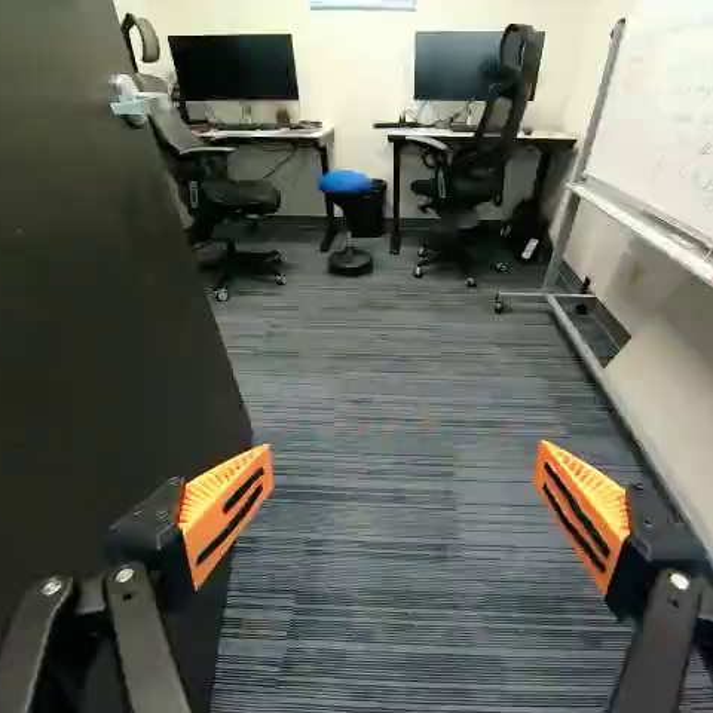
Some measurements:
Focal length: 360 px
The object referred to as the monitor at (241, 67) is roughly 0.81 meters long.
In camera coordinates, the monitor at (241, 67) has a depth of 2.37 meters.
Relative to the camera, the blue-topped stool sits at a depth of 2.10 meters.
